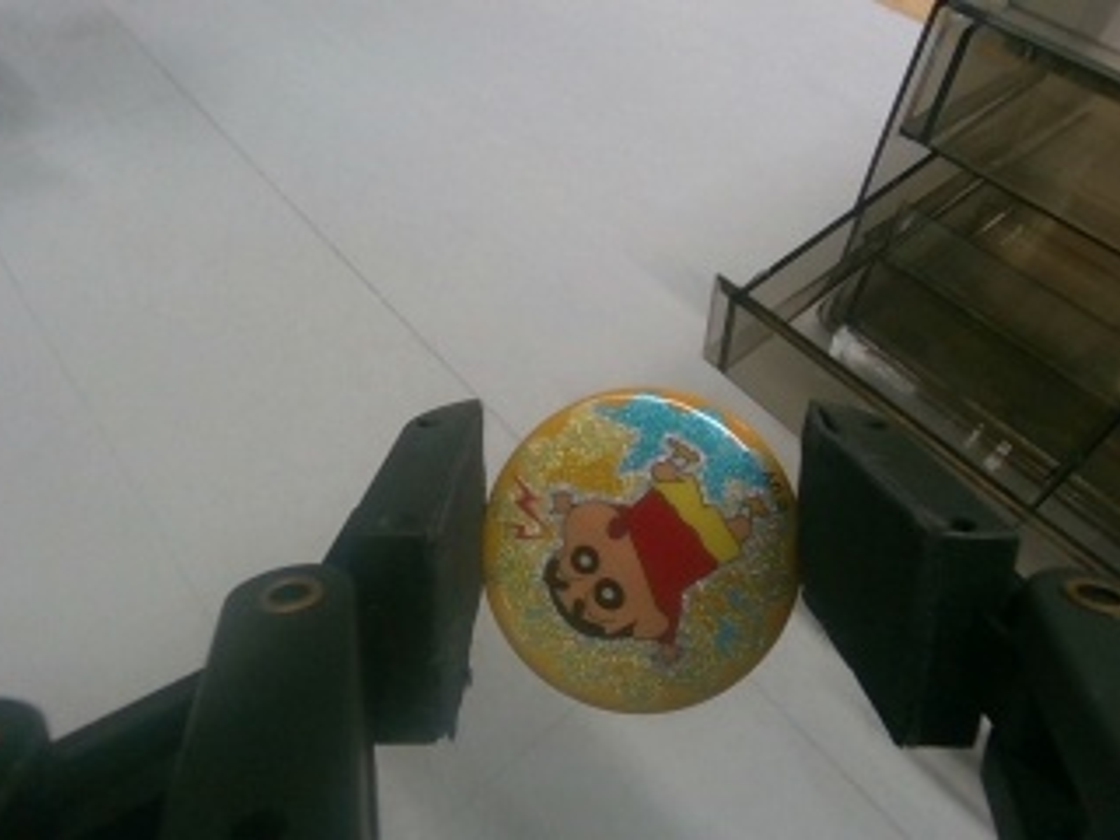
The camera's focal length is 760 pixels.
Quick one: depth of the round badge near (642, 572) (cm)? 8.4 centimeters
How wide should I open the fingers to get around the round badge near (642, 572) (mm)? 35 millimeters
